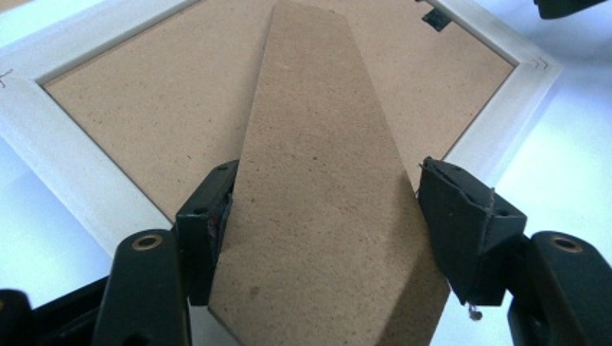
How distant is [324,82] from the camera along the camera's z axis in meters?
0.127

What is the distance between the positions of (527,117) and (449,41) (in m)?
0.073

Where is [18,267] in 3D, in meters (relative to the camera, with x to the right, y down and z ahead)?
(-0.136, 0.045, 0.147)

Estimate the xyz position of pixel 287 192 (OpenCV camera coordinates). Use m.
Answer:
(-0.005, 0.005, 0.088)

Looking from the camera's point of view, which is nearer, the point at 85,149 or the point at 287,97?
the point at 287,97

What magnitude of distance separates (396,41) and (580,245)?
0.161 meters

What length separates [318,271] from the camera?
7.7cm

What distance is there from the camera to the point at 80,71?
0.576 ft

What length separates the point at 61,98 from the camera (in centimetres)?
16.7

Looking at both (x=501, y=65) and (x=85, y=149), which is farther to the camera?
(x=501, y=65)

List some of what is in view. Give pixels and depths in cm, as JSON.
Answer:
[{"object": "stand", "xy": [318, 144], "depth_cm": 9.9}, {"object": "backing", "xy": [146, 108], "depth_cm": 14.8}]

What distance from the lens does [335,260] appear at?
80 mm

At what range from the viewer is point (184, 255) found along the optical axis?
0.071 m

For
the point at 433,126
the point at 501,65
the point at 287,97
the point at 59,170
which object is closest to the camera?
the point at 287,97

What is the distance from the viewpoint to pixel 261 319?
0.228 ft

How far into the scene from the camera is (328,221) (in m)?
0.085

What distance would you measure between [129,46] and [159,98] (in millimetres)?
61

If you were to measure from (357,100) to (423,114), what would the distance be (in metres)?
0.070
